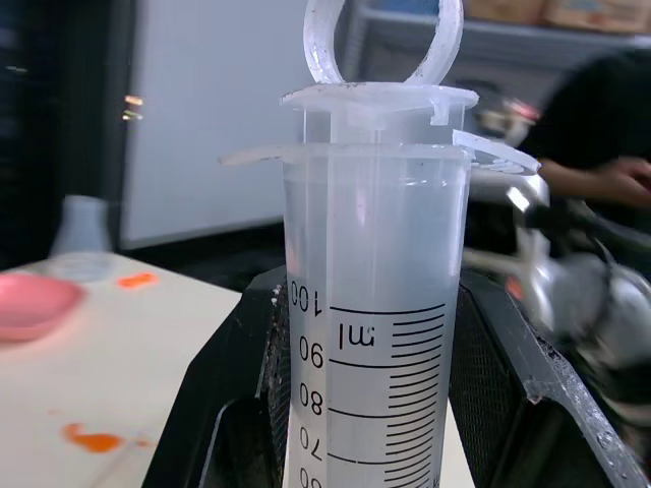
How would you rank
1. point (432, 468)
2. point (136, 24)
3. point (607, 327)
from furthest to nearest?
point (136, 24)
point (607, 327)
point (432, 468)

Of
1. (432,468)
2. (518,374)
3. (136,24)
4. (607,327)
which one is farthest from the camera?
(136,24)

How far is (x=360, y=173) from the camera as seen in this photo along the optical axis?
0.066 m

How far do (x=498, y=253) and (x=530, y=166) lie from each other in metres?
0.137

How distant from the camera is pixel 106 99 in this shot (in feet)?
2.987

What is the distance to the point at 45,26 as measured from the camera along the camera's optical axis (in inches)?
34.63

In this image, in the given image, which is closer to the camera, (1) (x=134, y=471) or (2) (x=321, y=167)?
(2) (x=321, y=167)

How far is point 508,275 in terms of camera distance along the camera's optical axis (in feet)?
0.664

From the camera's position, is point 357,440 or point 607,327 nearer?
point 357,440

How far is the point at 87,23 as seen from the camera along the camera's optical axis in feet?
2.892

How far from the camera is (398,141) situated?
71 millimetres

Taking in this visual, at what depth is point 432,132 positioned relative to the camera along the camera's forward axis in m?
0.072

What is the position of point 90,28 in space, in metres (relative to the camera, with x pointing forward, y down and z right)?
(0.883, -0.495, -0.520)

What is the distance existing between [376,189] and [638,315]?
286 millimetres

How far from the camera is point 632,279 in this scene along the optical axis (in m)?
0.265

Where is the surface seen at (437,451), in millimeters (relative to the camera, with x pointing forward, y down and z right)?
(88, 45, 25)

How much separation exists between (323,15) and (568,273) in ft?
0.786

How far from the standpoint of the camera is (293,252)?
0.076 metres

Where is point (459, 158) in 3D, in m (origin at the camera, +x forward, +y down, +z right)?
(0.071, -0.016, 0.024)

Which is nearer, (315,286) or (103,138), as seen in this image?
(315,286)

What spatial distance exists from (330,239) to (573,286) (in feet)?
0.799

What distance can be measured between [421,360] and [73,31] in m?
1.130

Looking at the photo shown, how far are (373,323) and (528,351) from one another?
2.5 centimetres
